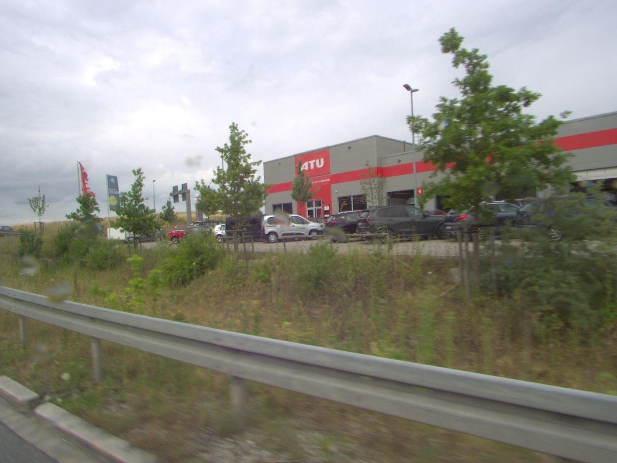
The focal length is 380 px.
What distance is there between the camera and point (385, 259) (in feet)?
33.4

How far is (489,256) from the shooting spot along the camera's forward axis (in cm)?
950

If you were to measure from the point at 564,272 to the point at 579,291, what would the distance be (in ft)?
1.38

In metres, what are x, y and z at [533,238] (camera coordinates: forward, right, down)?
(8.17, 4.65, 0.15)

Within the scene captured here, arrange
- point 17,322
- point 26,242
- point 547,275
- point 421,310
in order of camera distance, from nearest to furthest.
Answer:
point 17,322
point 547,275
point 421,310
point 26,242

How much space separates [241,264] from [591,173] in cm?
2680

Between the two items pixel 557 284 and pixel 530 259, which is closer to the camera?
pixel 557 284

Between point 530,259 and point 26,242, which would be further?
point 26,242

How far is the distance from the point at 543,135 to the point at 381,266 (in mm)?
4460

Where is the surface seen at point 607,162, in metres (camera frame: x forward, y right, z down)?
(27.28, 20.31, -4.51)

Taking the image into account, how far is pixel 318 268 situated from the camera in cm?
1131

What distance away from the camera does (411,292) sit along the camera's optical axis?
10.1 m

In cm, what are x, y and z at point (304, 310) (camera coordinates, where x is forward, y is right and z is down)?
(1145, -13, 230)

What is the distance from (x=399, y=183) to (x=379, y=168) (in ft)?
8.27

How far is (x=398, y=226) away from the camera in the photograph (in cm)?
1824

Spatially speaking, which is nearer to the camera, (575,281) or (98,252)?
(575,281)

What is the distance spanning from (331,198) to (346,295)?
33.9 m

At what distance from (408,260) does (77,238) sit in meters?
25.7

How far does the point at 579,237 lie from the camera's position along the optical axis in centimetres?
782

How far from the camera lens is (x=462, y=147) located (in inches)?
325

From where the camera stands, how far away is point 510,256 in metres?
8.77

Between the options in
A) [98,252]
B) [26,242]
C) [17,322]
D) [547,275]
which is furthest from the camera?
[26,242]

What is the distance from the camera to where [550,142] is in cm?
763
